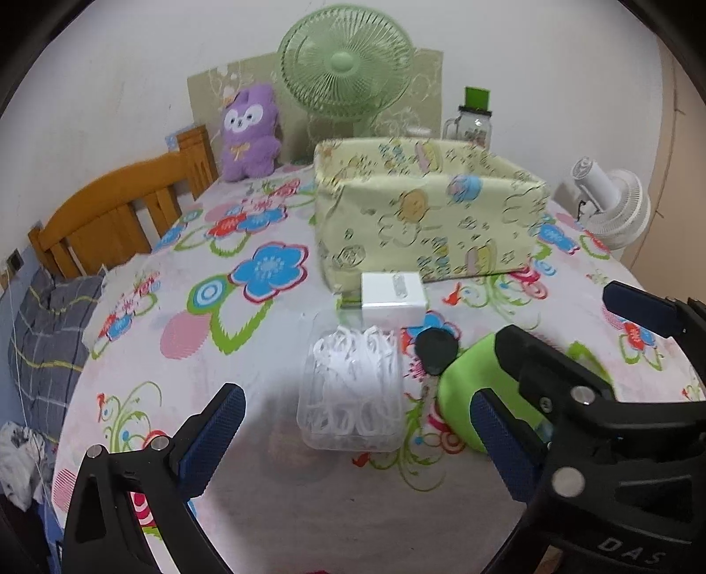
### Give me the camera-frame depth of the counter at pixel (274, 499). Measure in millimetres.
118 mm

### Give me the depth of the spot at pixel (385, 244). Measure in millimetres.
192 mm

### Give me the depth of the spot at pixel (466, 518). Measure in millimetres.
104 mm

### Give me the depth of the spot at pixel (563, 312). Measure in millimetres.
201 mm

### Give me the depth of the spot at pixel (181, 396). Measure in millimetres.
162 mm

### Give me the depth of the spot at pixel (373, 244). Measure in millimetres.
191 mm

